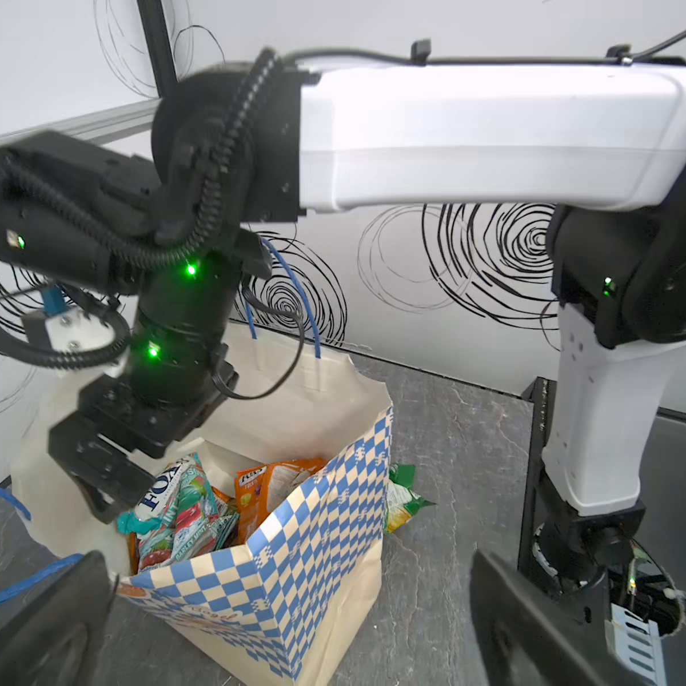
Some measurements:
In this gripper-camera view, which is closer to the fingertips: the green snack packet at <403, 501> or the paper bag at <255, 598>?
paper bag
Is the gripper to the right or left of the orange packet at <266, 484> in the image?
right
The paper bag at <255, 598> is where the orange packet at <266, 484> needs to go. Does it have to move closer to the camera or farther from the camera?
closer
